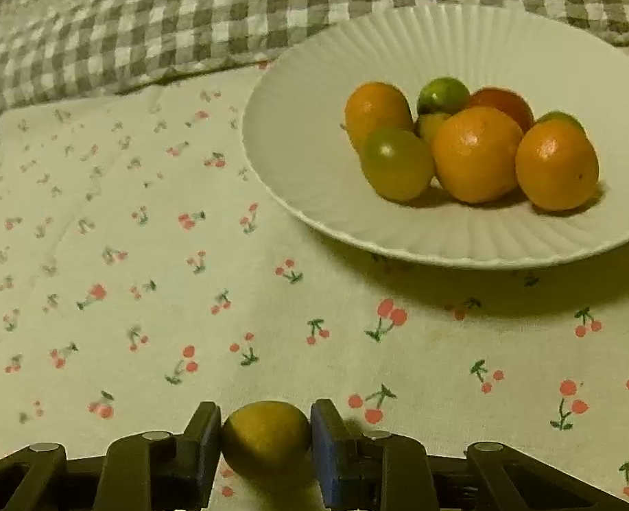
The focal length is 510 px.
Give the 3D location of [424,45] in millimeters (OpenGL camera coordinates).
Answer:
(67, 125, -283)

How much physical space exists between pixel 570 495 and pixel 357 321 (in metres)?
0.134

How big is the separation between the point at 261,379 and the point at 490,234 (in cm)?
10.2

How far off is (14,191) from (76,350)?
197 mm

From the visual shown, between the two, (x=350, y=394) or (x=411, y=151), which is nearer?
(x=350, y=394)

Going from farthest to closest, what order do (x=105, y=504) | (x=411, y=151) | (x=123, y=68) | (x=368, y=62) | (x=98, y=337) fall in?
(x=123, y=68) > (x=368, y=62) > (x=98, y=337) > (x=411, y=151) > (x=105, y=504)

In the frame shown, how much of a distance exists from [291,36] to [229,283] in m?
0.212

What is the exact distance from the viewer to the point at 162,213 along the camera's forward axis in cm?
28.0

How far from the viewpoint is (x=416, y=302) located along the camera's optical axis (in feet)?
0.651

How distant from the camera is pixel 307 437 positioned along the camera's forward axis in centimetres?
12.4

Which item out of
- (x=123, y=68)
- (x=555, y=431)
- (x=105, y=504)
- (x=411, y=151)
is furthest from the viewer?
(x=123, y=68)

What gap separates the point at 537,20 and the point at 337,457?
0.280 meters

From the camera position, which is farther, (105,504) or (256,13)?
(256,13)

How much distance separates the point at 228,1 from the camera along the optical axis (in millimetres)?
365

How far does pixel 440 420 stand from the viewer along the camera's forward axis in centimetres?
16.6

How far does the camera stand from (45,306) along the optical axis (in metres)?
0.251

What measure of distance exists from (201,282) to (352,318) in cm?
7.7

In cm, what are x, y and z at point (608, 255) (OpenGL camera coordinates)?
(12.5, 0.2, -19.2)

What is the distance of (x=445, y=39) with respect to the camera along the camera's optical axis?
281mm

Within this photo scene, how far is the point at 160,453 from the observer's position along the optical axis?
9.3cm

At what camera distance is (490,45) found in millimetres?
273

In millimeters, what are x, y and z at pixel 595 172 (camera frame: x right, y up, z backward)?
(109, 33, -175)

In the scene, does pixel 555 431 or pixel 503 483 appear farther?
pixel 555 431
